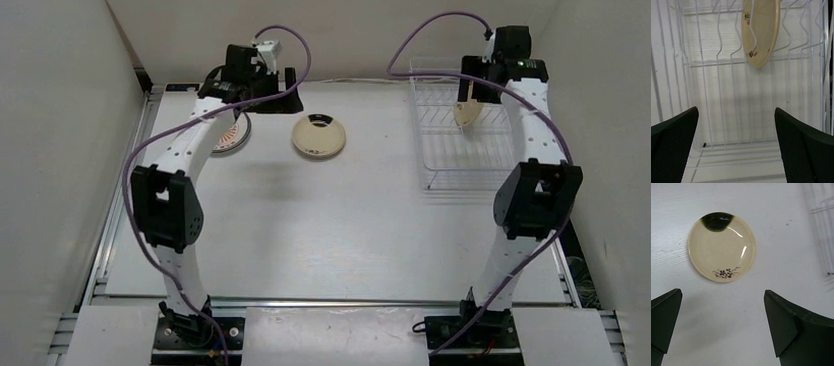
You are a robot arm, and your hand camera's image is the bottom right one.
Query: What's the approach distance from the fingertips to the cream round plate at (x=722, y=247) in mm? Answer in JSON.
Result: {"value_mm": 188}
